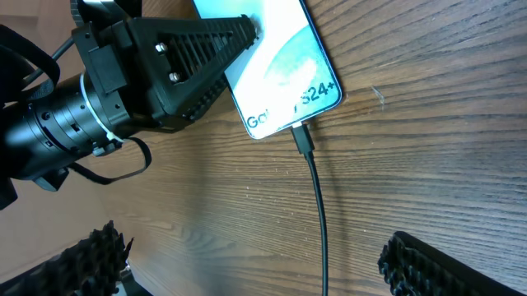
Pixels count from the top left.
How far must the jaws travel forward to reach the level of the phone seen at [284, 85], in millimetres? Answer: 131 millimetres
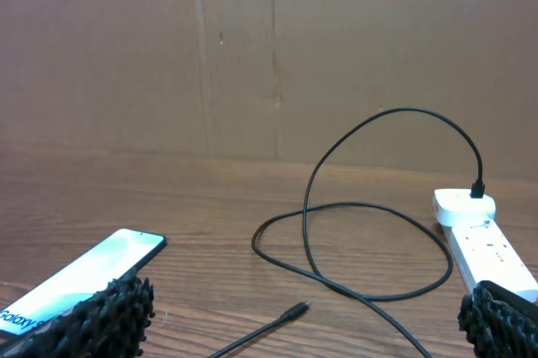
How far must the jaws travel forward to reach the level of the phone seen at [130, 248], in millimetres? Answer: 241 millimetres
